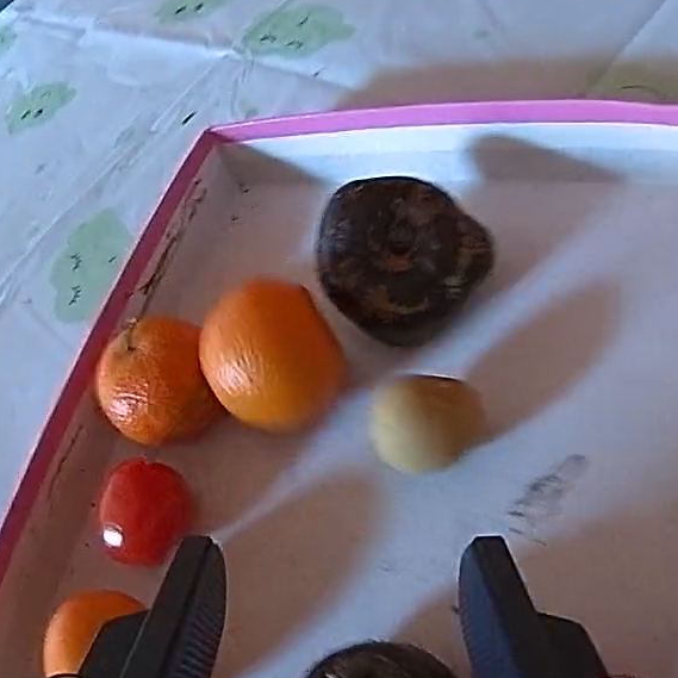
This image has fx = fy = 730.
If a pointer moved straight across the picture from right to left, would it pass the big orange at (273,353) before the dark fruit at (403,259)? No.
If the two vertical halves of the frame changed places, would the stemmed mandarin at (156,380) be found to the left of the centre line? No.
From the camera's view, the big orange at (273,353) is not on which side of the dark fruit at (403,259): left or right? Right.
